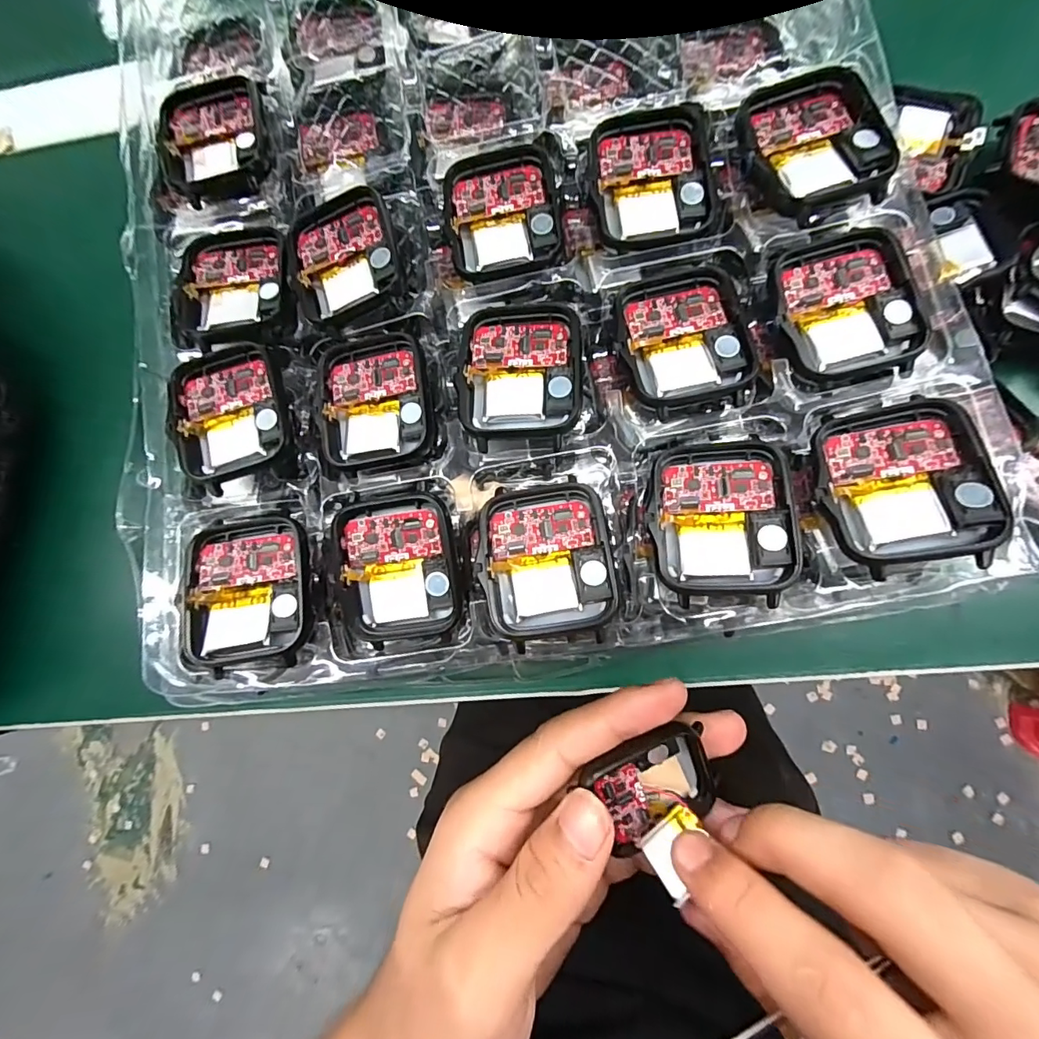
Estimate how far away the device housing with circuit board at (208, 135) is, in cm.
17.7
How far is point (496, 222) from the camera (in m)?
0.160
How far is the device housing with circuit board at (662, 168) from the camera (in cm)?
15.7
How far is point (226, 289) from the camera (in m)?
0.166
